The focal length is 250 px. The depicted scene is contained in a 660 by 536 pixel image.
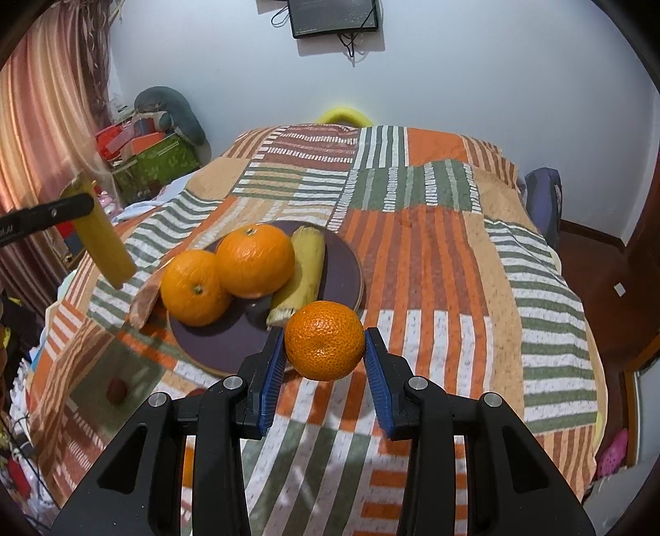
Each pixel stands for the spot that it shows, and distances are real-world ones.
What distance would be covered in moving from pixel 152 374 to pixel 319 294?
0.180m

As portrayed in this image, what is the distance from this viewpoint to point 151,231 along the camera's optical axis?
33.0 centimetres

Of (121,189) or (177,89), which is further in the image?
(121,189)

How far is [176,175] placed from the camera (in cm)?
130.3

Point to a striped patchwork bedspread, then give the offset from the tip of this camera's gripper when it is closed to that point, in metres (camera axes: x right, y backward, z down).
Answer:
[433, 256], offset (0.118, -0.126, -0.055)

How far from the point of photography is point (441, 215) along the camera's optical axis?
306 mm

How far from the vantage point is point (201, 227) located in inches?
13.93

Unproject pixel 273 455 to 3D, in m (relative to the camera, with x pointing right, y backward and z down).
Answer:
(-0.034, -0.142, 0.126)

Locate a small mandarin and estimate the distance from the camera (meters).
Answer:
[325,345], 0.099 meters

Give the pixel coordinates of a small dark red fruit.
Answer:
(116,391)

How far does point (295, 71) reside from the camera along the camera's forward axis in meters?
0.967

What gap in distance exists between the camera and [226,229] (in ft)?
1.138

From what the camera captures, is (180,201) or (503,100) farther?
(503,100)

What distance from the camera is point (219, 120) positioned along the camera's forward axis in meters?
1.246

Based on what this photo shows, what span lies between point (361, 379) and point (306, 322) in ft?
0.330

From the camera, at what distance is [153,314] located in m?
0.241

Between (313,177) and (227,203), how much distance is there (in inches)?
6.14

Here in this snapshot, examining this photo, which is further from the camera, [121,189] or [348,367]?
[121,189]

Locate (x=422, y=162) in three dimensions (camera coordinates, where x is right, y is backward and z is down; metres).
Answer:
(0.175, -0.393, -0.195)

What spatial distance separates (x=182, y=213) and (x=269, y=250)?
0.981 feet
